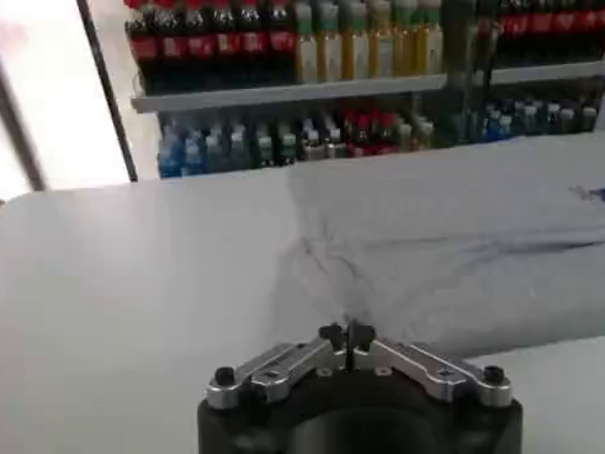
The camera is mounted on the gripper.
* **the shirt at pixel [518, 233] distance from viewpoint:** 31.0 centimeters
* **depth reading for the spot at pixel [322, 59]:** 112.9 centimeters
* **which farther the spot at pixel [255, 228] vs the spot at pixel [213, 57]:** The spot at pixel [213, 57]
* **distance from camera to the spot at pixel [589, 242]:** 29.9 centimeters
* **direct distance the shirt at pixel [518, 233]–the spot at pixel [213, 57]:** 99.8 centimeters
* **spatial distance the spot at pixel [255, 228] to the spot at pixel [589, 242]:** 26.5 centimeters
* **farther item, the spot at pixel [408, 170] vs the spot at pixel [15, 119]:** The spot at pixel [15, 119]
